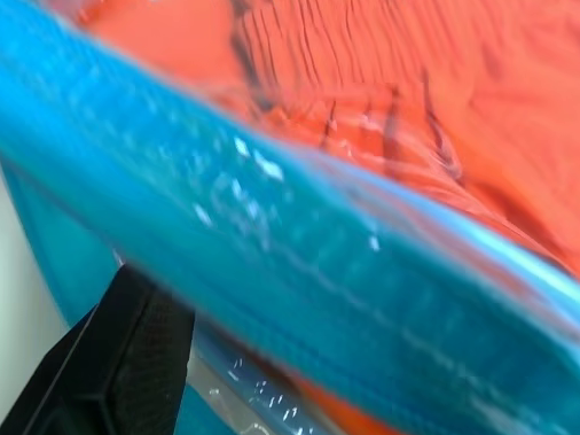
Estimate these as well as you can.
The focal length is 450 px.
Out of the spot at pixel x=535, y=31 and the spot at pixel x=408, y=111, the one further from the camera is the spot at pixel x=535, y=31.
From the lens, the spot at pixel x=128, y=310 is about 7.0 cm away.
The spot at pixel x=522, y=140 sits 15.4 cm from the camera.
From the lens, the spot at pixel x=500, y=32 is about 18.0 cm away.
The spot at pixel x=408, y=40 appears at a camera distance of 16.4 cm.
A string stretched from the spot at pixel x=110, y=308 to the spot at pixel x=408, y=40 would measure 14.1 cm.
